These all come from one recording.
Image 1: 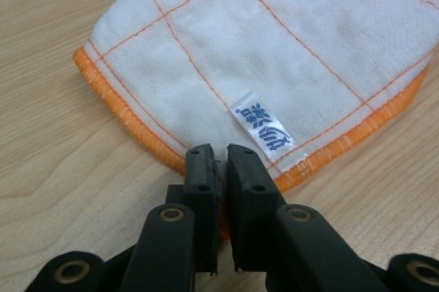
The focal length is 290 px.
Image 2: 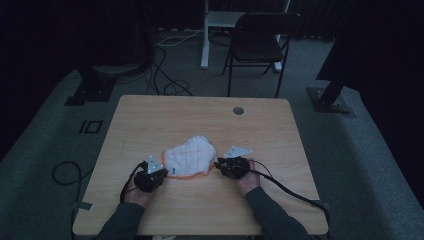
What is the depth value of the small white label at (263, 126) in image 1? 4.1 inches
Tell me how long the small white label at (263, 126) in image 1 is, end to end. 1.0 inches
